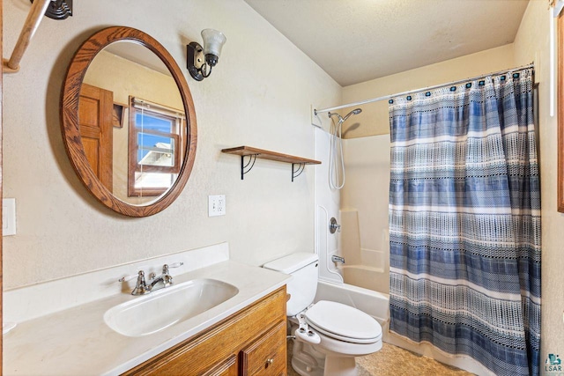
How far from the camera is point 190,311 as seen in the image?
3.59ft

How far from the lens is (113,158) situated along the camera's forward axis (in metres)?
1.01

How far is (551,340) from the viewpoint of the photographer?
4.30 feet

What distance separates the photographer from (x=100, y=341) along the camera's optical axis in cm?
70

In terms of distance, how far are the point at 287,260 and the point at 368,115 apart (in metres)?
1.87

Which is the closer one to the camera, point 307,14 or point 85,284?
point 85,284

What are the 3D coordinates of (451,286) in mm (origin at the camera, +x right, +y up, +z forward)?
(1223, -712, 1808)

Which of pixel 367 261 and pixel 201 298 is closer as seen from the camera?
pixel 201 298

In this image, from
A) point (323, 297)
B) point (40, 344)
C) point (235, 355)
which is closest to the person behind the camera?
point (40, 344)

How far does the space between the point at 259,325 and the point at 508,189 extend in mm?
1736

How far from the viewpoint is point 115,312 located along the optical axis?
89 cm

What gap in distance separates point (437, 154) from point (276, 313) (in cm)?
162

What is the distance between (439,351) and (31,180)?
2.54m

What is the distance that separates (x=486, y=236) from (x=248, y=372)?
1674mm

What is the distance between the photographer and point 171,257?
3.89 ft

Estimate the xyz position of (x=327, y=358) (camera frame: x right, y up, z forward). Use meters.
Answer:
(0.28, -1.07, 1.57)

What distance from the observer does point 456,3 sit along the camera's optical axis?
1631mm

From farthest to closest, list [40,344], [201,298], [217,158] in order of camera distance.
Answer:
1. [217,158]
2. [201,298]
3. [40,344]

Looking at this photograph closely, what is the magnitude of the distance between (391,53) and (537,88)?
3.55 ft

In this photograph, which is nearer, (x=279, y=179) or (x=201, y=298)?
(x=201, y=298)

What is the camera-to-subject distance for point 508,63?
209 centimetres

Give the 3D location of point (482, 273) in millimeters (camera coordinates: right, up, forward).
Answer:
(1331, -567, 1664)

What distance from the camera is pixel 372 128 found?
273 centimetres
